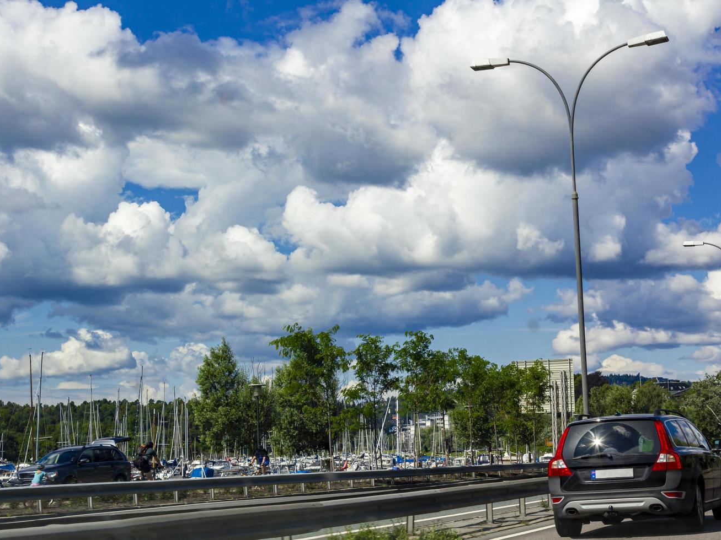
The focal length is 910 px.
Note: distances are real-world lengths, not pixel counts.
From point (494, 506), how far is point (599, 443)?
29.5 ft

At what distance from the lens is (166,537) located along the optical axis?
689 cm

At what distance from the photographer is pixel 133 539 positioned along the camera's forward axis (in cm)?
661

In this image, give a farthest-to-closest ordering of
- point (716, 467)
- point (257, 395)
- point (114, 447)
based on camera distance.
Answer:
1. point (257, 395)
2. point (114, 447)
3. point (716, 467)

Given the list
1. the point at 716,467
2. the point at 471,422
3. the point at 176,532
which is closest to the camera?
the point at 176,532

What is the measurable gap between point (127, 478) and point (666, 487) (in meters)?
23.2

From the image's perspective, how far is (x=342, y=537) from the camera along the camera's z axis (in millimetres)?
10517

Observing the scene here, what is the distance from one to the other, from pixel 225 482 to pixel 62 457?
11214mm

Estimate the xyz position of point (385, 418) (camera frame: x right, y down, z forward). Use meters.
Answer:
(1.98, 11.58, 71.11)

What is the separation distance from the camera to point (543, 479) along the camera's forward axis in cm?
1654

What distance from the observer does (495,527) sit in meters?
14.9

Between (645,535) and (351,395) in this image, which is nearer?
(645,535)

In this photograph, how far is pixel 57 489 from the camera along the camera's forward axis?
695 inches

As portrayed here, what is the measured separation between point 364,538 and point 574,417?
537cm

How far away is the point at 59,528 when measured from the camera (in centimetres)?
626

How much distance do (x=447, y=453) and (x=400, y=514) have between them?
51.3 m

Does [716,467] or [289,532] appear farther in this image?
[716,467]

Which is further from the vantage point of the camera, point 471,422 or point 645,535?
point 471,422

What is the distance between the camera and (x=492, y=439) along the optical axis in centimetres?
7647

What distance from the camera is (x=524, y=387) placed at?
66216 millimetres

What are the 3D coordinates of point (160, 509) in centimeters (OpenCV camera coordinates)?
(-423, 507, 1936)

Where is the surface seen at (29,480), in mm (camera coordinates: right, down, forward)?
(-12174, 7746, 33725)

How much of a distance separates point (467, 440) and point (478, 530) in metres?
60.7
